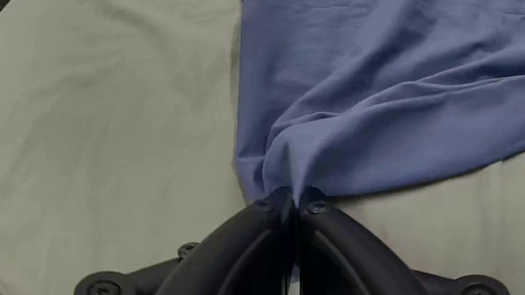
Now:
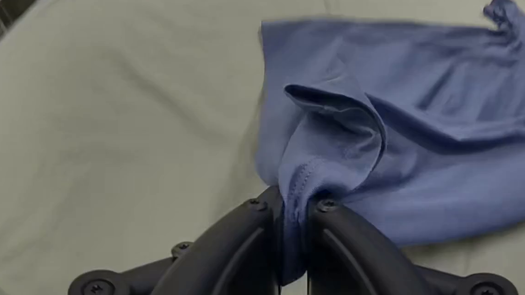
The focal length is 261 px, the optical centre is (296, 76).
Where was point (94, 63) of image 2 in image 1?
[74, 6]
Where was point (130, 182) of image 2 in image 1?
[91, 102]
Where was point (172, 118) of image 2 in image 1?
[143, 33]
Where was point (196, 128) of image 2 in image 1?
[167, 37]
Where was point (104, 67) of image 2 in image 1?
[82, 7]
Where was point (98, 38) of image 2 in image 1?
out of view
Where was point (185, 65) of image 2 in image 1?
out of view
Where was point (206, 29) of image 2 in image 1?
out of view
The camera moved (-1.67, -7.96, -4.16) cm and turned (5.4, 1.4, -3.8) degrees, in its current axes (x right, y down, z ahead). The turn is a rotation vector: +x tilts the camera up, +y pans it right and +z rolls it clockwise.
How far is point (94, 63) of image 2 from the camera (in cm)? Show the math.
Match in image 1: (74, 6)
Lens distortion: too large to triangulate
Depth ≈ 33.8 cm
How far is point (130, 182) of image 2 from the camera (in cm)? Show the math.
Match in image 1: (91, 102)
Lens distortion: too large to triangulate
Depth ≈ 21.5 cm
